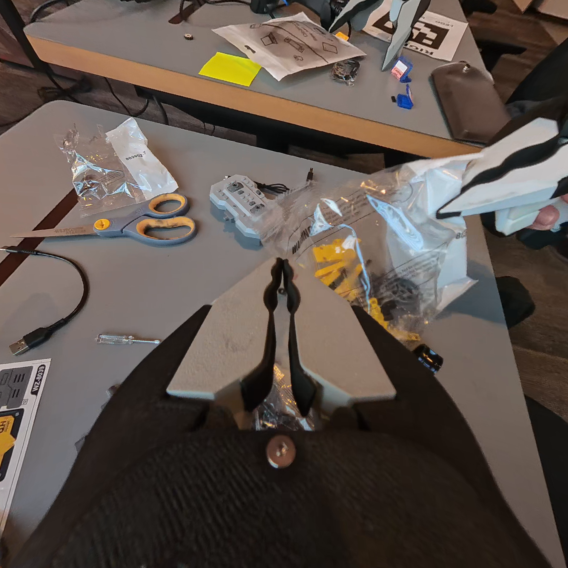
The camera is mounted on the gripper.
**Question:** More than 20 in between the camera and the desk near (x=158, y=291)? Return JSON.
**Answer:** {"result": false}

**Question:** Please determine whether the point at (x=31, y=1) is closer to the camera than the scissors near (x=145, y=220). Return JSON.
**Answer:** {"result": false}

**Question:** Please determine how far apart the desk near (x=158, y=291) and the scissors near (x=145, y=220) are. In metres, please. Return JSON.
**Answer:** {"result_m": 0.10}

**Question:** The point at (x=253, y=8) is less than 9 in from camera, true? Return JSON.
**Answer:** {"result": false}

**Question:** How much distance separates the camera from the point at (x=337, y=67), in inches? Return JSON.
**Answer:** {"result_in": 15}

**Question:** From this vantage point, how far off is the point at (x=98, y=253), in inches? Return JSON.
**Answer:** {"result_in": 11}

